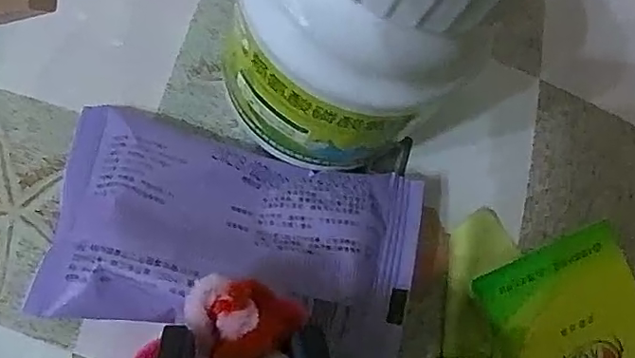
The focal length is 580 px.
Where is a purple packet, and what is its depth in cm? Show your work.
Location: (161, 203)
Edges: (60, 206), (409, 288)
Size in pixels = sqrt((409 - 60)^2 + (288 - 206)^2) = 359 px
Actual size ≈ 9.9 cm
Distance = focal length * actual size / size in pixels = 580 * 9.9 / 359 = 16.0 cm
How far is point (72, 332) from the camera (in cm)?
15.7
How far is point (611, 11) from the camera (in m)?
0.203
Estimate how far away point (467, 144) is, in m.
0.182
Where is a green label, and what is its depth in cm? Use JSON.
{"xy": [287, 118], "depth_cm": 13.6}
